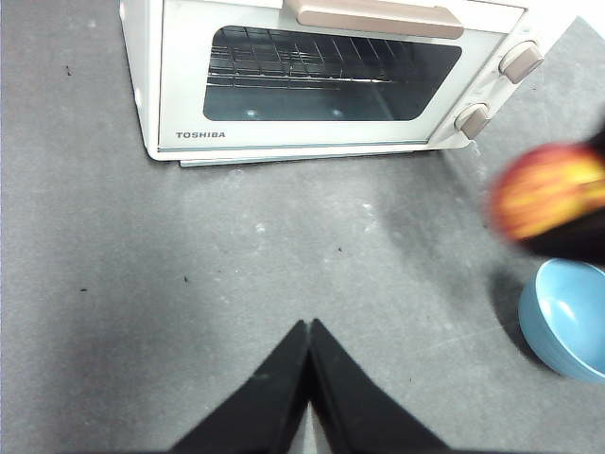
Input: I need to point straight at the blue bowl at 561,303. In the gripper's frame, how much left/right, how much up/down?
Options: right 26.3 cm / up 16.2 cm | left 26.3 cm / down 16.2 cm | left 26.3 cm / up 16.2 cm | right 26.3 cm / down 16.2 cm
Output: right 26.3 cm / down 16.2 cm
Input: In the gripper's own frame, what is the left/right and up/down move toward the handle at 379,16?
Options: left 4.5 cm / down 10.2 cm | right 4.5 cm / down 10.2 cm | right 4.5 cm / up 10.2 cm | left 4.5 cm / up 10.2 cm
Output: right 4.5 cm / up 10.2 cm
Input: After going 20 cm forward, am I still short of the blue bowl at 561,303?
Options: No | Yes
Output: Yes
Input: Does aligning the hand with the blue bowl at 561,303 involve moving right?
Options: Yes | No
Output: Yes
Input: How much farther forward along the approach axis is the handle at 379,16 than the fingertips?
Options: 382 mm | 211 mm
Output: 211 mm
